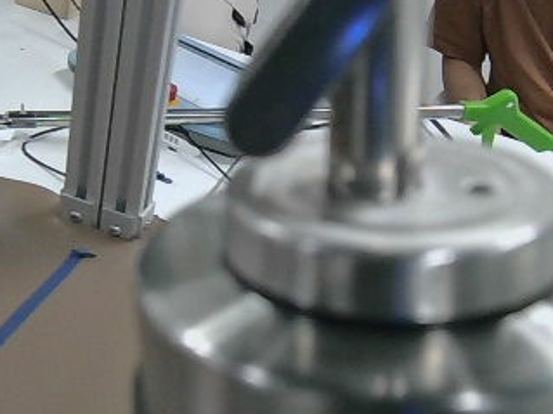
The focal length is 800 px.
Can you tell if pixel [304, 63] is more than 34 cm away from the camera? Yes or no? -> No.
